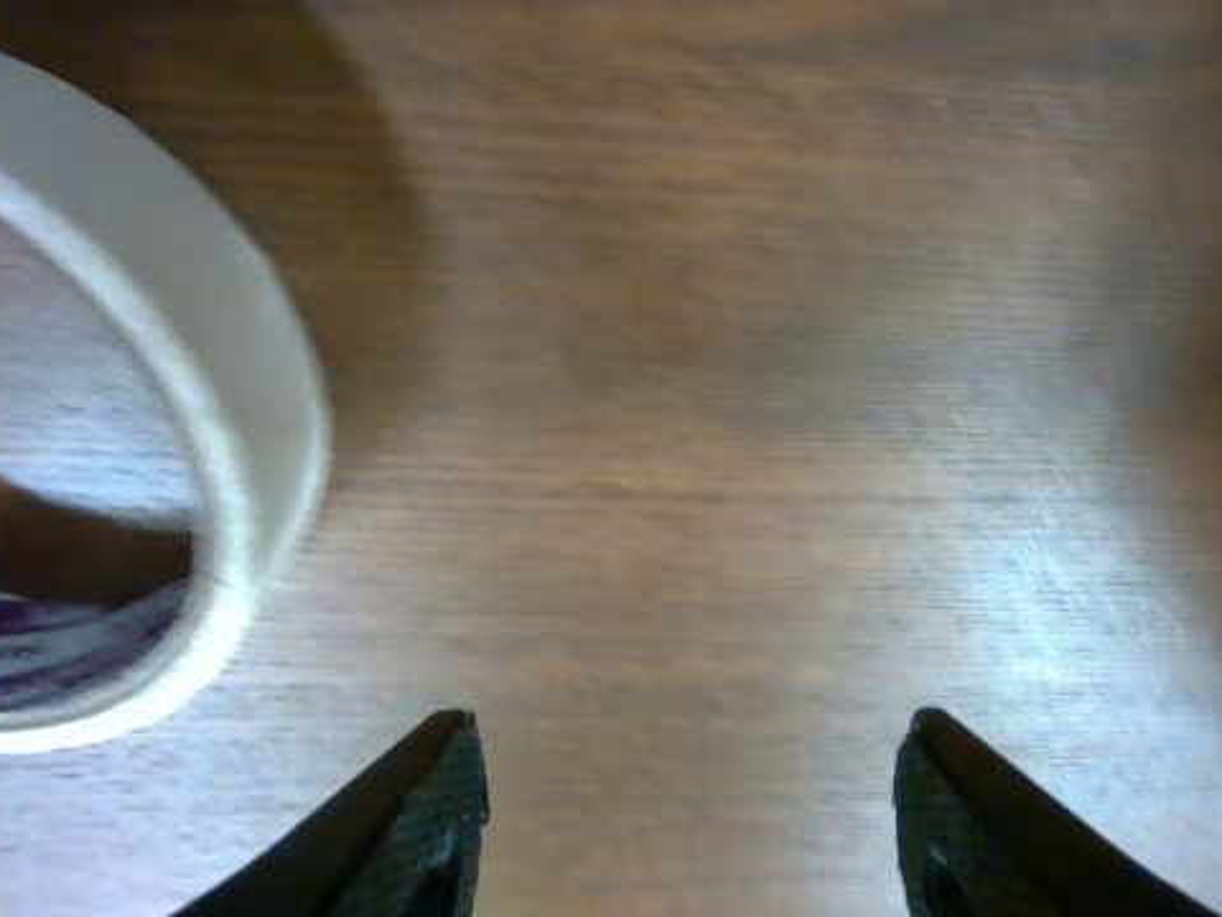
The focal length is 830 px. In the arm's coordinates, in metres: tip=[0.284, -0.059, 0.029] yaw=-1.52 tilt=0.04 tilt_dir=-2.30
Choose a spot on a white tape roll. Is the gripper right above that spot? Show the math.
White tape roll: at (49, 161)
Spot straight below the gripper: (694, 541)
Error right in the picture ≈ -0.069 m
Error up in the picture ≈ 0.062 m
Picture right, in the arm's axes = (cos(yaw), sin(yaw)) = (cos(-1.52), sin(-1.52)) = (0.051, -0.999)
Picture up, in the arm's axes = (-sin(yaw), cos(yaw)) = (0.999, 0.051)
Move = error right × picture right + error up × picture up = -0.069 × (0.051, -0.999) + 0.062 × (0.999, 0.051) = (0.058, 0.072) m
Goal = tip + move = (0.284, -0.059) + (0.058, 0.072) = (0.342, 0.013) m
Distance to move = √(0.058² + 0.072²) = 0.092 m
Lined up (within 0.02 m)? 0.092 ≥ 0.02, so no
